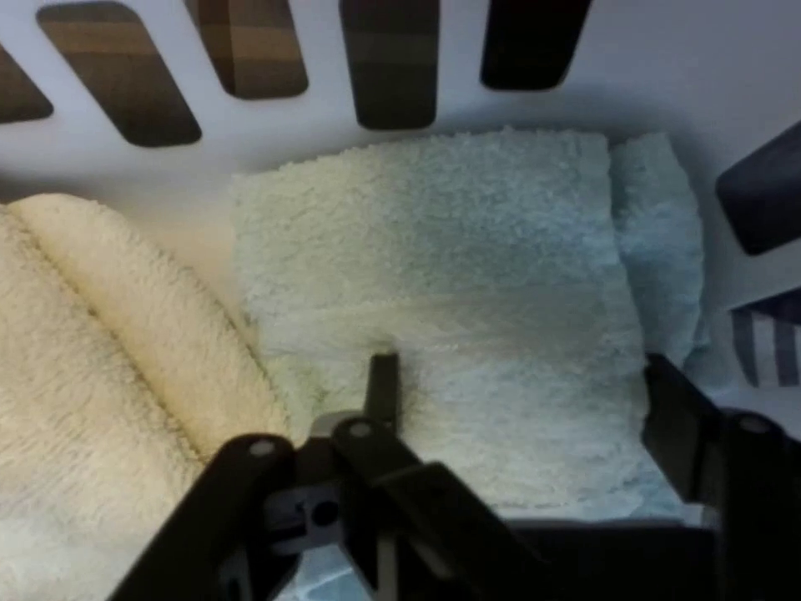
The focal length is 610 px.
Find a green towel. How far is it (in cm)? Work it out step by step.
Position in the image: (447, 234)
Endpoints: (249, 314), (696, 327)
Size in pixels = √((696 - 249)² + (327 - 314)²) = 447 px
Physical size ≈ 11.7 cm
Distance from the camera = focal length × physical size / size in pixels = 610 × 11.7 / 447 = 16.0 cm
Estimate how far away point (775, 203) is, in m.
0.134
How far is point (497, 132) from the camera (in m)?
0.165
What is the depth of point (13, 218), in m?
0.167
